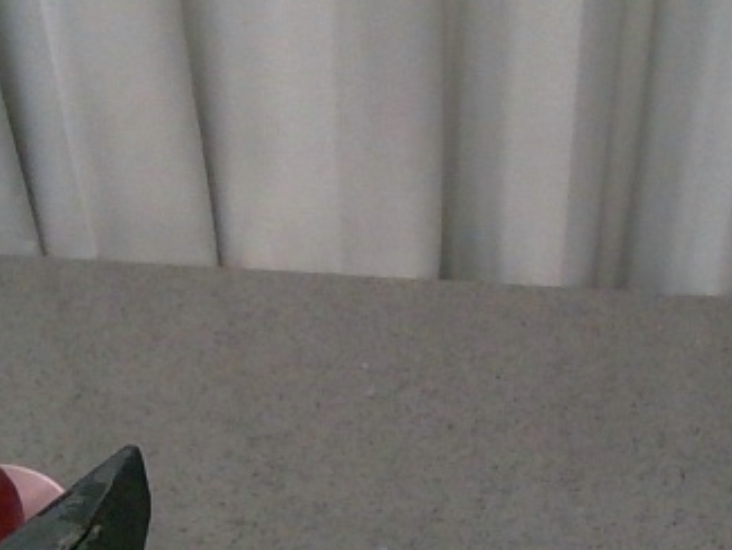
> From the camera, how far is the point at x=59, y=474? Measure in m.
0.523 m
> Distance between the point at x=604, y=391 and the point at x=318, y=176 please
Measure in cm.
25.6 cm
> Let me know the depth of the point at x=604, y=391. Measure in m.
0.565 m
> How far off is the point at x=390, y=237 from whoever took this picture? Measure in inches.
26.8 in
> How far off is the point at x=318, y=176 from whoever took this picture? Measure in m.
0.663 m
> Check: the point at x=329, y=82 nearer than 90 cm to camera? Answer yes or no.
yes
